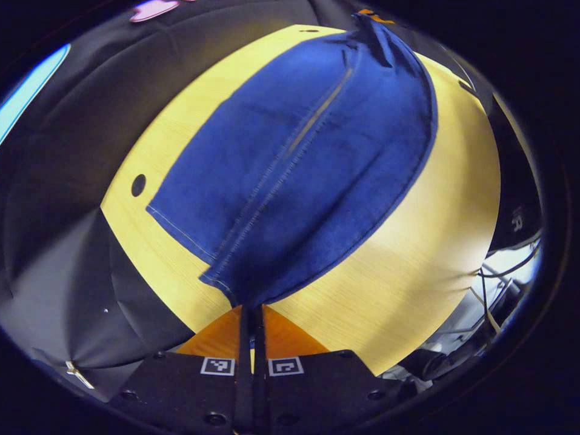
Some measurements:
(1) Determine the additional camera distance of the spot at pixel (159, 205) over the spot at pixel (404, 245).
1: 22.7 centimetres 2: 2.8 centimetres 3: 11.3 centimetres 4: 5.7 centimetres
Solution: 4
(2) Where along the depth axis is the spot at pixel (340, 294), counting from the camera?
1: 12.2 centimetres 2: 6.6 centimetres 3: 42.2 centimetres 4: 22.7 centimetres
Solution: 4
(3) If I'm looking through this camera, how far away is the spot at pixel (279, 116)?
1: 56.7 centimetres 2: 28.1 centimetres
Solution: 2
